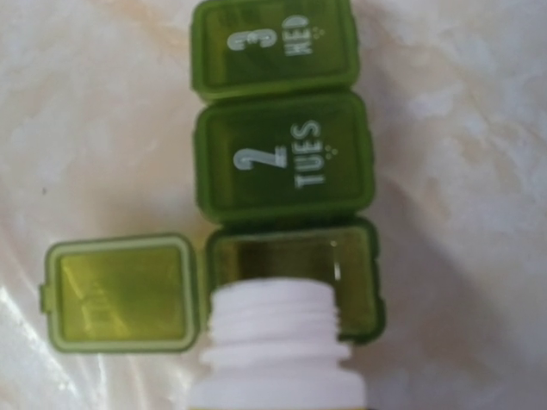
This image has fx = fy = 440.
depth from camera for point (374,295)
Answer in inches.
Around 3.8 inches.
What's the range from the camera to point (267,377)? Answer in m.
Point (267,377) sits about 0.071 metres away.
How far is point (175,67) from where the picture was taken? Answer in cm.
Somewhere near 13.1 centimetres.
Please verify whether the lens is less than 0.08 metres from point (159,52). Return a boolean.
False
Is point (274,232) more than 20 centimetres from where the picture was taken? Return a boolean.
False
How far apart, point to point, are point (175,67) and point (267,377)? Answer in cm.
approx 9.8 centimetres
